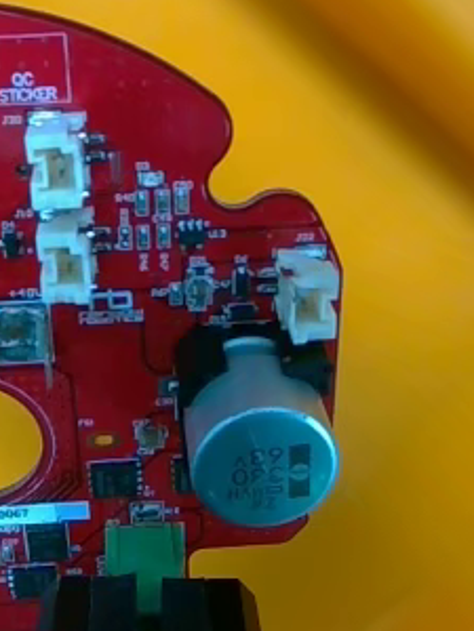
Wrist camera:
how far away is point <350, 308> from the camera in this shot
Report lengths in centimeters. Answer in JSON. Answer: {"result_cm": 22.7}
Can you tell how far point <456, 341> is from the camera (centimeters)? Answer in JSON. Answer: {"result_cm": 23.4}
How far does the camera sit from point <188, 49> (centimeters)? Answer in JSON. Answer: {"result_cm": 19.5}
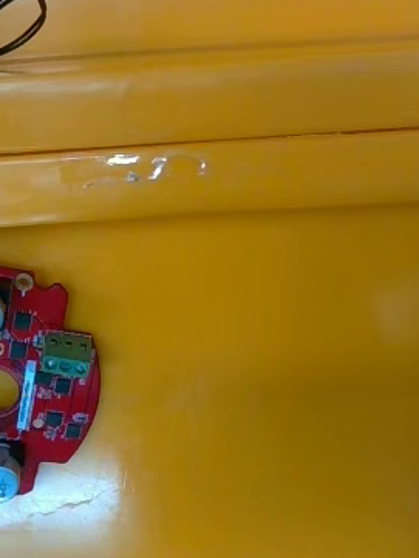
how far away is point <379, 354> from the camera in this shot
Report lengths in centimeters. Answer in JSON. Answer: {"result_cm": 21.9}
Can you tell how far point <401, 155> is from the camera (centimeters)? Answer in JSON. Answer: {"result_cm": 13.2}
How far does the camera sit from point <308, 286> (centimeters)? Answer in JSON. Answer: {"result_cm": 20.9}
